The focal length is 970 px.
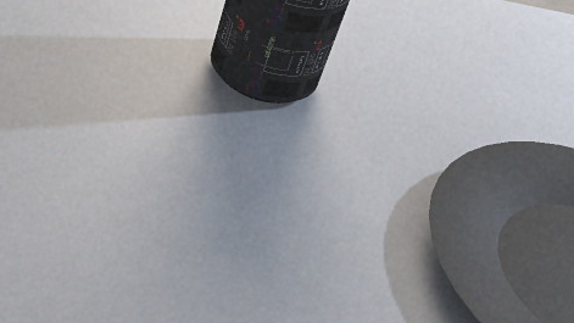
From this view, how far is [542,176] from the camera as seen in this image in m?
0.722

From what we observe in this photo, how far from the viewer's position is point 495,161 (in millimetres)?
713

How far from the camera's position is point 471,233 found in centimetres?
65.1

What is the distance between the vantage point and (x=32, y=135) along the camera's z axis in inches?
24.31

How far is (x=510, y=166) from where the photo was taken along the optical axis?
71.6 centimetres

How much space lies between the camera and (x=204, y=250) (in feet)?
1.919

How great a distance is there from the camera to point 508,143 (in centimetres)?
73.0

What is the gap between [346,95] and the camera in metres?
0.750

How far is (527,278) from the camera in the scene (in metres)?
0.643
